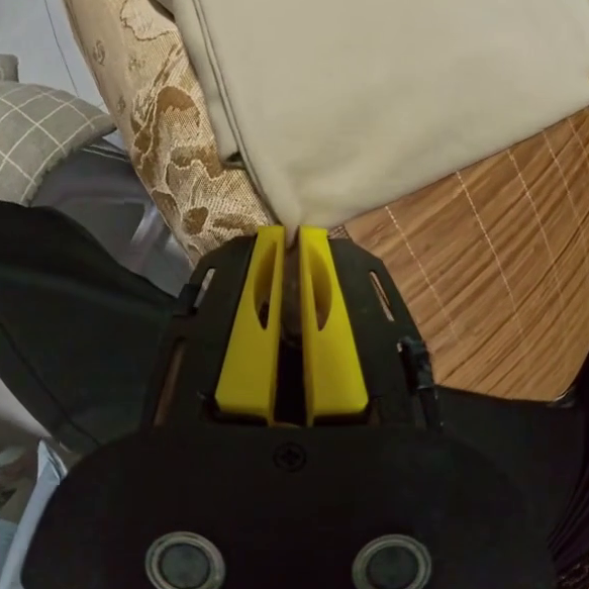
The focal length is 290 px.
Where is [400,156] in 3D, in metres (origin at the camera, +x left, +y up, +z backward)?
(-0.071, 0.088, -0.163)

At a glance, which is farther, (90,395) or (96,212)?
(96,212)

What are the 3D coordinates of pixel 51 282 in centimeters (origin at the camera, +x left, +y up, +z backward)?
(17.1, -0.1, -15.8)

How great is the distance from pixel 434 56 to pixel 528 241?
7.70 inches

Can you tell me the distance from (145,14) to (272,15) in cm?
11.6

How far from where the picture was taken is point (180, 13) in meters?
0.117

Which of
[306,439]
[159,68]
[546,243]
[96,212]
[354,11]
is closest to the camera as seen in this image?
[306,439]

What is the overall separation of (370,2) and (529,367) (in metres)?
0.389

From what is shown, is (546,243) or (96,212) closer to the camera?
(546,243)

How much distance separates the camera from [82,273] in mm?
177

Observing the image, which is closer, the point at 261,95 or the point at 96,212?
the point at 261,95

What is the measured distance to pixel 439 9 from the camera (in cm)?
12.4

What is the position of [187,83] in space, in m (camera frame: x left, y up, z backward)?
(0.080, 0.149, -0.159)

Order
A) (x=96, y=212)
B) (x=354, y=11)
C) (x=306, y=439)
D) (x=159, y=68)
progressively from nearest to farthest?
(x=306, y=439) < (x=354, y=11) < (x=159, y=68) < (x=96, y=212)

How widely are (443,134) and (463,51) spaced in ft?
0.249

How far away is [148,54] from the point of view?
151 mm

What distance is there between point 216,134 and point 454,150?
165 millimetres

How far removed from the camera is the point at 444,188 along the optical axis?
0.196 m

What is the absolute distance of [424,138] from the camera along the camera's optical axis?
15.7cm

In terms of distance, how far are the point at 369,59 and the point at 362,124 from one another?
0.047 meters

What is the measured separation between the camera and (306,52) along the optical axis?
137 millimetres

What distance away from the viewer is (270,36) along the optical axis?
0.130 meters

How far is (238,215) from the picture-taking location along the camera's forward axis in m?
0.195
